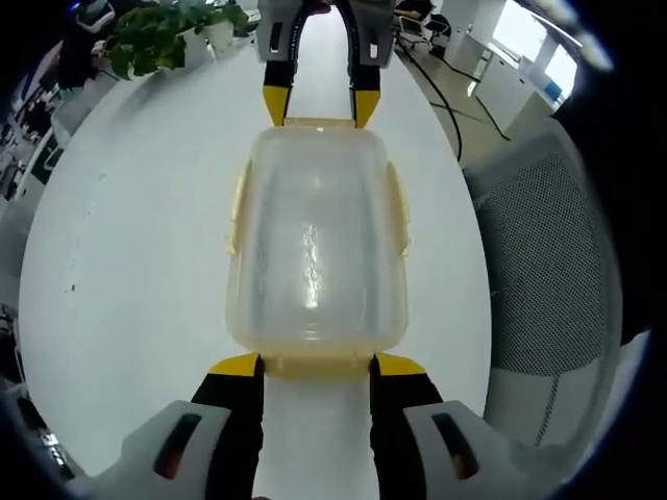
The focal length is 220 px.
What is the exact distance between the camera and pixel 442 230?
8.83 inches

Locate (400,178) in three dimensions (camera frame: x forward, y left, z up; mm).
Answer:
(238, -87, 85)

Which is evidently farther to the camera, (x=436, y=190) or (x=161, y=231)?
(x=436, y=190)

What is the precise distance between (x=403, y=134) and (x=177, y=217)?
1.033 feet

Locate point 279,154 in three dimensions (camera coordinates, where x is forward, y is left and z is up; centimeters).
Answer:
(20.7, 4.7, 9.9)

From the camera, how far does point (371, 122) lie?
0.896 ft

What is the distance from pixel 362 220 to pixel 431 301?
0.11 meters

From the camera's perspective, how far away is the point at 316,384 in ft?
0.56

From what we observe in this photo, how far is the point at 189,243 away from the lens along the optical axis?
0.667 ft

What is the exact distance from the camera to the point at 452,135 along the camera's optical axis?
144.1 centimetres

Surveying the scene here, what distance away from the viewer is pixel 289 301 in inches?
7.50

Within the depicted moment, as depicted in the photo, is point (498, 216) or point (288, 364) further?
point (498, 216)

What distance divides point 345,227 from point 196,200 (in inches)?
6.79

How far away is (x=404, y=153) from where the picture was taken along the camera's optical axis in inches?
10.11

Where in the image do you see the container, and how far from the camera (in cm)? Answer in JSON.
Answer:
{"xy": [315, 245], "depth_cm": 20.6}

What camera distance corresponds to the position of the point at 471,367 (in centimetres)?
17.6

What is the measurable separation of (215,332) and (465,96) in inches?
119.84

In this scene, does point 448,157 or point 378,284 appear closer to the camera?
point 378,284
